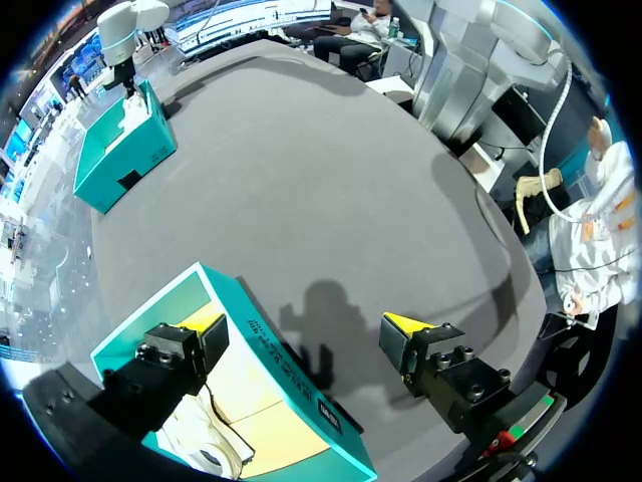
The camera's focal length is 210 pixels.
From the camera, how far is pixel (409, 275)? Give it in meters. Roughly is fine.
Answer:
roughly 0.36 meters
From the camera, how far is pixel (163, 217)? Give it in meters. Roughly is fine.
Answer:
roughly 0.38 meters
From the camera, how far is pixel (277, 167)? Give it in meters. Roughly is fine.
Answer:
roughly 0.42 meters
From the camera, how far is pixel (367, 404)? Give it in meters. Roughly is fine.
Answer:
roughly 0.28 meters
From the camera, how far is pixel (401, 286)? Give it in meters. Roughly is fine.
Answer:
roughly 0.35 meters
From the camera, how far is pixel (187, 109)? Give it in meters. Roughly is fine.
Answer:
roughly 0.50 meters
